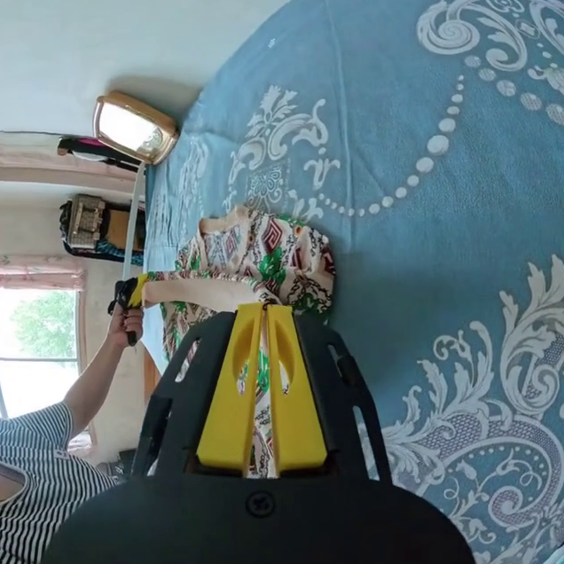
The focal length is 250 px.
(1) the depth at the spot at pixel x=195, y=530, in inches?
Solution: 1.3
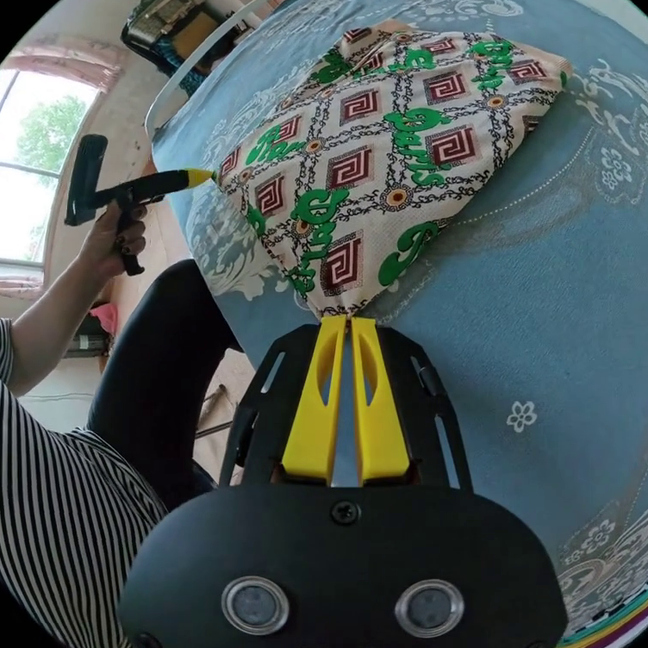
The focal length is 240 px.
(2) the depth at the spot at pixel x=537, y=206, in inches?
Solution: 6.4
